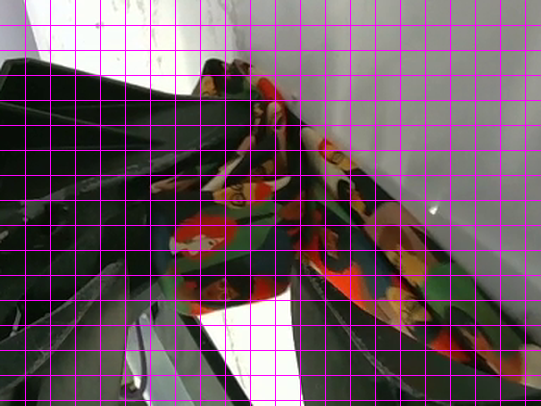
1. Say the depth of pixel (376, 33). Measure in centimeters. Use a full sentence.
Relative to the camera, pixel (376, 33) sits at a depth of 12.8 cm.
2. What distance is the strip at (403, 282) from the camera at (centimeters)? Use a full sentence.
In camera coordinates, the strip at (403, 282) has a depth of 14.2 cm.
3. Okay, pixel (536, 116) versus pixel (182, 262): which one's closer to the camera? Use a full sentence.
For pixel (536, 116) versus pixel (182, 262), closer to the camera is pixel (536, 116).
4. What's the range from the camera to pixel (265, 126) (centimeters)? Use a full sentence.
Pixel (265, 126) sits 17.4 cm from the camera.
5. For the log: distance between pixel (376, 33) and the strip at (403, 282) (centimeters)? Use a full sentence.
Taking depth into account, pixel (376, 33) and the strip at (403, 282) are 6.1 cm apart.
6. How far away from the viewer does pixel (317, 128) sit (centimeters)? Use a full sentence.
The camera is separated from pixel (317, 128) by 16.5 cm.
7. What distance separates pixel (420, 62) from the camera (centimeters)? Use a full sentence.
Pixel (420, 62) has a depth from the camera of 12.0 cm.
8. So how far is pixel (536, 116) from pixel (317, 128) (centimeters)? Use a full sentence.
Going straight from pixel (536, 116) to pixel (317, 128) covers 7.2 cm.
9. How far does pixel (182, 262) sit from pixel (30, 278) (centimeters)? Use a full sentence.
Taking depth into account, pixel (30, 278) and pixel (182, 262) are 4.2 cm apart.
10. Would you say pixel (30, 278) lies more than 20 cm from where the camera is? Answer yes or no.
No
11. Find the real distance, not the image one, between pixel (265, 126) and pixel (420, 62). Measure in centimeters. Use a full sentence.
A straight line from pixel (265, 126) to pixel (420, 62) would be 6.4 cm long.
